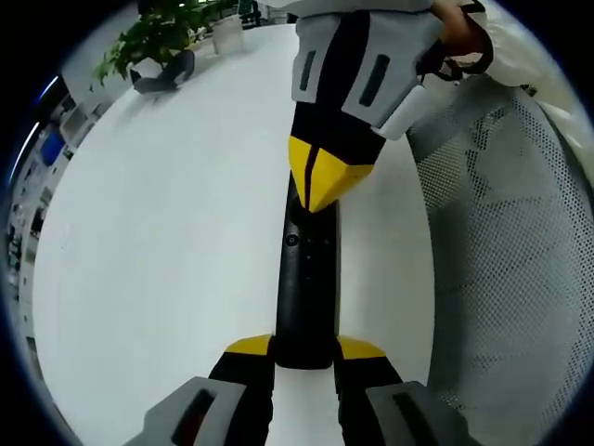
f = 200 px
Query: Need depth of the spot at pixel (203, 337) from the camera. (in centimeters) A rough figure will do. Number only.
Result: 12
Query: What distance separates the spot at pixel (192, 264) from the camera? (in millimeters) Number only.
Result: 142
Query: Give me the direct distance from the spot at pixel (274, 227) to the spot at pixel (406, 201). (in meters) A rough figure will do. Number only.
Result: 0.12
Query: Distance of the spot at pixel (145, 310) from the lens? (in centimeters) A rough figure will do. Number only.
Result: 13
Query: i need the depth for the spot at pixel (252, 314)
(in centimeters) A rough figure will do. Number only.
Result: 13
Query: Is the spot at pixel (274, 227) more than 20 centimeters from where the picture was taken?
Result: No.
